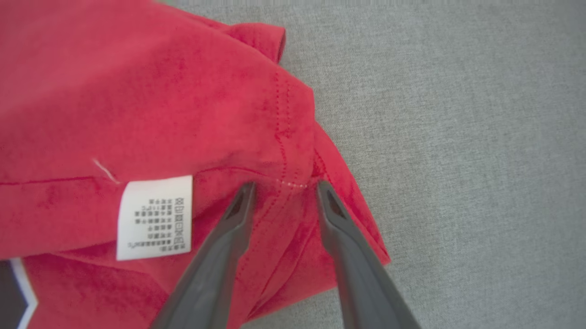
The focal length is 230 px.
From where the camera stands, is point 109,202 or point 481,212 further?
point 481,212

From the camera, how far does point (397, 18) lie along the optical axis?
0.138 metres

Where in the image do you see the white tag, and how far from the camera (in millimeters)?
(154, 217), 94 millimeters

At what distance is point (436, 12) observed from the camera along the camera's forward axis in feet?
0.460

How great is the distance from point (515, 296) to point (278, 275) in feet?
0.480

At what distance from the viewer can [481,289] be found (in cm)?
12.9

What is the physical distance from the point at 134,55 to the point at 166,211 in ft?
0.221

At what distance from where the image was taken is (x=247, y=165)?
10.4cm

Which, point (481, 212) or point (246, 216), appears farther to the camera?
point (481, 212)

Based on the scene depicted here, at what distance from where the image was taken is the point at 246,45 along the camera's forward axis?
0.103 metres

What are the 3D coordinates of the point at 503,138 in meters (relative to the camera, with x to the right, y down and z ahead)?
(0.129, -0.027, 0.133)

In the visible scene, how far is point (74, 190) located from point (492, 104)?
23.0cm

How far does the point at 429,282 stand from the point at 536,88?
0.482 feet

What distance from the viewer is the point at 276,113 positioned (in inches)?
4.16

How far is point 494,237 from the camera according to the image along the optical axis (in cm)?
12.9

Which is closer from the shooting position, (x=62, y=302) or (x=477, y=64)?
(x=62, y=302)

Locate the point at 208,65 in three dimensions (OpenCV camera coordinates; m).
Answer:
(-0.038, -0.052, 0.099)

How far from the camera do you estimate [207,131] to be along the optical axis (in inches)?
3.89
